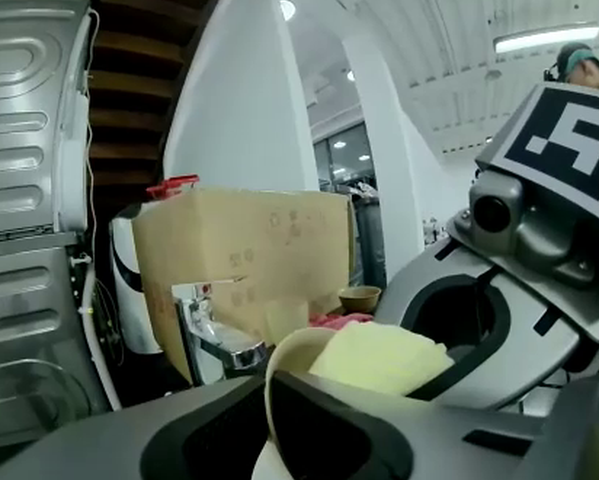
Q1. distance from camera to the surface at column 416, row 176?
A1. That's 142.3 centimeters.

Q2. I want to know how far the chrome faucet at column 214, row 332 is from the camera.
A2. Its depth is about 23.2 centimeters.

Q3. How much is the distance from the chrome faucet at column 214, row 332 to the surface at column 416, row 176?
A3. ~158.8 centimeters

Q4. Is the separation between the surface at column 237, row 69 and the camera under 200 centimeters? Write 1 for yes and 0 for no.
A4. 1

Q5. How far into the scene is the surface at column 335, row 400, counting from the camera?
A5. The camera is 6.7 centimeters from the surface at column 335, row 400.

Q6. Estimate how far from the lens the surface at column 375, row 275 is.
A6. I'd say 168.8 centimeters.

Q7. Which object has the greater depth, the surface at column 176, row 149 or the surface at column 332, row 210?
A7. The surface at column 176, row 149, by depth.

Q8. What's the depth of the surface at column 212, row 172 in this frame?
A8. 129.9 centimeters from the camera.

